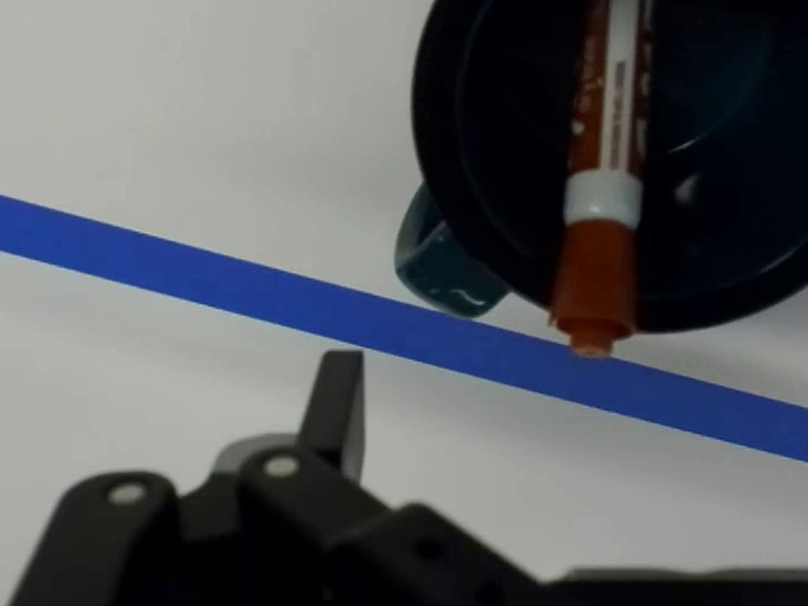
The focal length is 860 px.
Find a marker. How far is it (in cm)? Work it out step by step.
Position in the image: (605, 155)
Edge pixels: (569, 150), (643, 153)
Span in the image = sqrt((643 - 569)^2 + (153 - 150)^2) = 74 px
Real span: about 1.7 cm
Distance from the camera = focal length * real span / span in the image = 860 * 1.7 / 74 = 19.8 cm
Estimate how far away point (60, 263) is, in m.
0.318
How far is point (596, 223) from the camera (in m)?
0.187
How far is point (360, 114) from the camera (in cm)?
27.6
